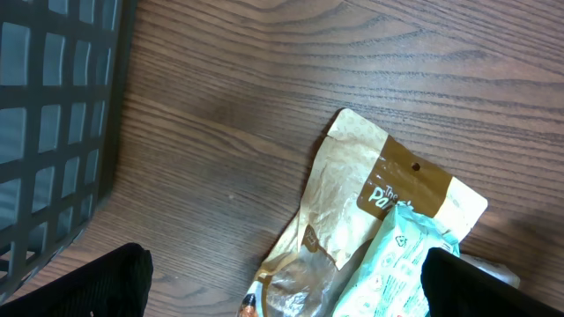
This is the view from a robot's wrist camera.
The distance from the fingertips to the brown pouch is 14.5 centimeters.
